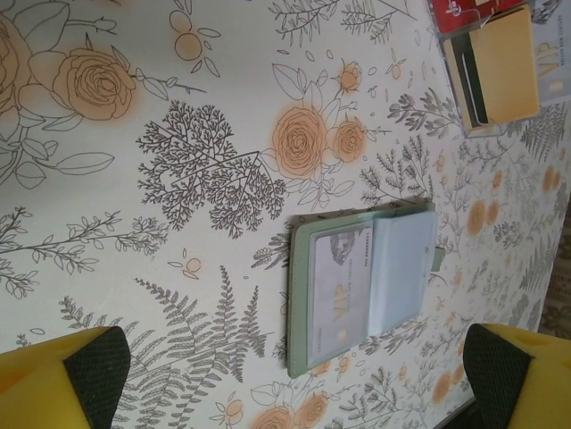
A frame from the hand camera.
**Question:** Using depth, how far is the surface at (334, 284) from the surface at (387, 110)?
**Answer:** 5.0 in

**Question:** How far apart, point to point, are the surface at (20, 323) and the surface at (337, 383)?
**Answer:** 8.6 in

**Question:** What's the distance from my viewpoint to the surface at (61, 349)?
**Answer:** 3.0 in

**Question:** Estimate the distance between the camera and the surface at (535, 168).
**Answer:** 17.9 in

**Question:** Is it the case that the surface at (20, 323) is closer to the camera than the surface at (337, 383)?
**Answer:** yes

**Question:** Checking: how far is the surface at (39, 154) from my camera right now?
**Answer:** 5.0 in

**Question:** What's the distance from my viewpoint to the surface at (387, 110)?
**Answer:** 9.6 in

